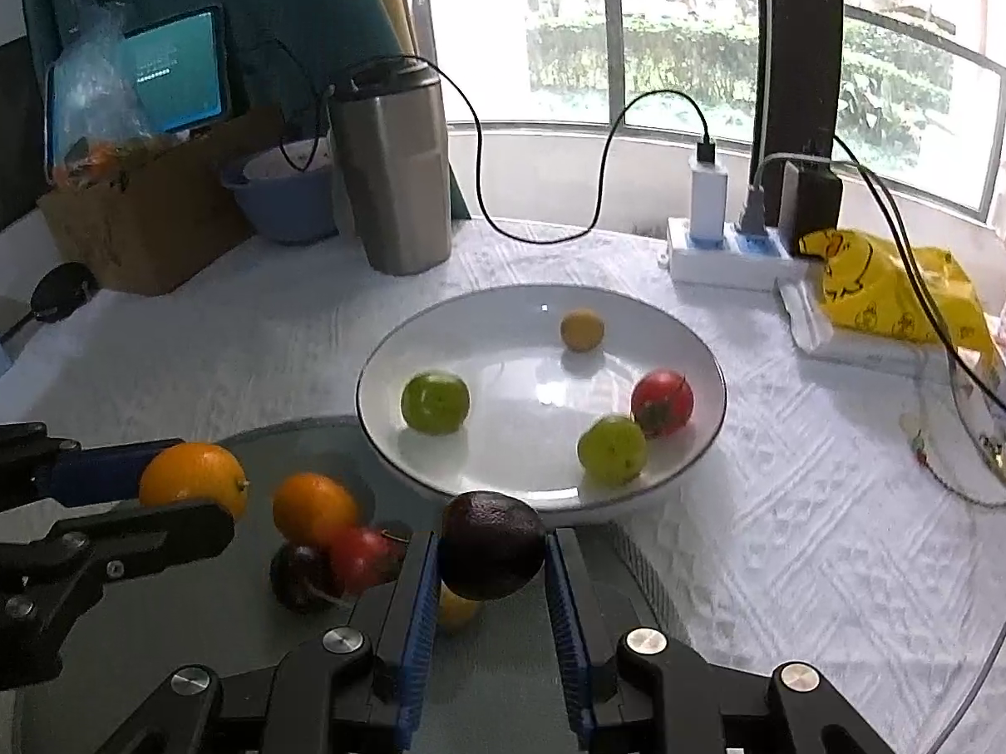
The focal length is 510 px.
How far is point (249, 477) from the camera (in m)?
0.25
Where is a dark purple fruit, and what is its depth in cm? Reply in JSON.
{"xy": [492, 544], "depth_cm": 11.4}
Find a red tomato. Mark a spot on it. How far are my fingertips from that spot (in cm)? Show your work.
Where the fingertips would meet: pixel (493, 550), depth ≈ 12.9 cm
Red tomato: pixel (661, 403), depth ≈ 21.8 cm
Forward = object depth - fingertip depth = 21.8 - 12.9 = 8.9 cm
Right of the fingertips ≈ 7.5 cm
Down from the fingertips ≈ -3.9 cm
Total distance = sqrt(forward^2 + right^2 + down^2) = sqrt(8.9^2 + 7.5^2 + (-3.9)^2) = 12.3 cm
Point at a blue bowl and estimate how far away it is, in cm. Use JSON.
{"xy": [283, 195], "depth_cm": 40.9}
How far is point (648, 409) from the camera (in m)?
0.22
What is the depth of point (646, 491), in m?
0.18
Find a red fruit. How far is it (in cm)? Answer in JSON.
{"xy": [362, 557], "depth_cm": 17.8}
